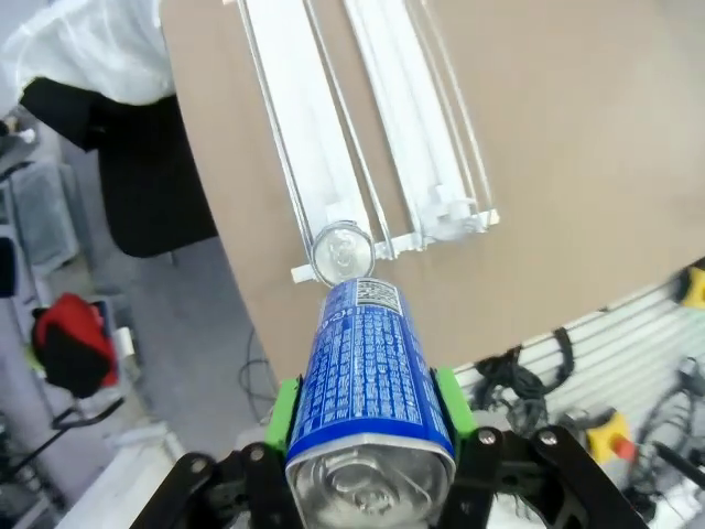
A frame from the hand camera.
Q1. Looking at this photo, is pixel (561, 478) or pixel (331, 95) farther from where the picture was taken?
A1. Pixel (331, 95).

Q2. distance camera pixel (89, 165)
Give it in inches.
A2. ~49.9 inches.

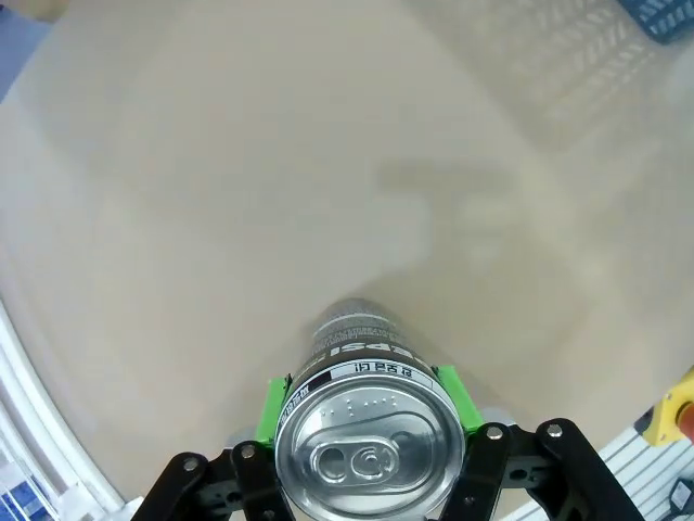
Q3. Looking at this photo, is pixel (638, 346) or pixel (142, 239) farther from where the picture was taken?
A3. Pixel (142, 239).

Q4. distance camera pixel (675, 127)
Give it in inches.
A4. ~7.7 inches.

